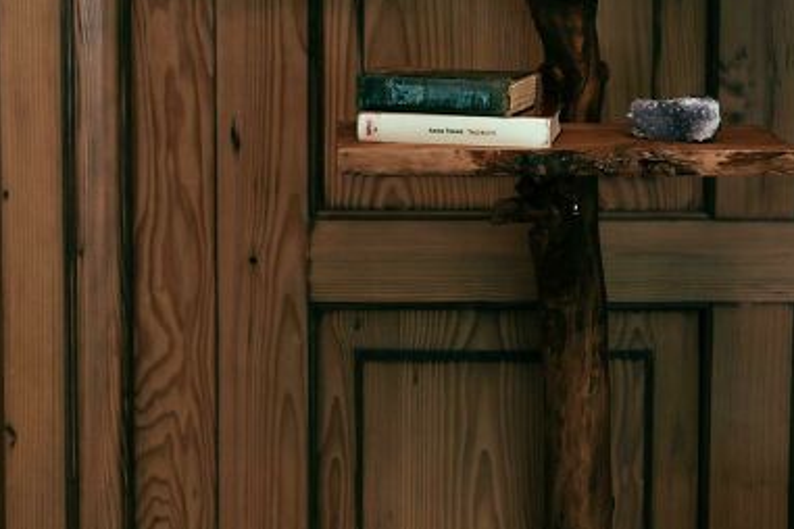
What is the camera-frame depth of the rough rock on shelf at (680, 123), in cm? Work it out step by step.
Edge pixels: (626, 120), (722, 120)
True span across the line of sight ≈ 11.2 cm
Span in pixels = 722 − 626 = 96 px
Focal length ≈ 1690 px
Distance from the camera = focal length × true span / span in pixels = 1690 × 11.2 / 96 = 197.2 cm
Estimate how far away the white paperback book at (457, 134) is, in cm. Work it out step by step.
Edge pixels: (356, 130), (558, 134)
True span across the line of sight ≈ 23.2 cm
Span in pixels = √((558 − 356)² + (134 − 130)²) = 202 px
Distance from the camera = focal length × true span / span in pixels = 1690 × 23.2 / 202 = 194.1 cm
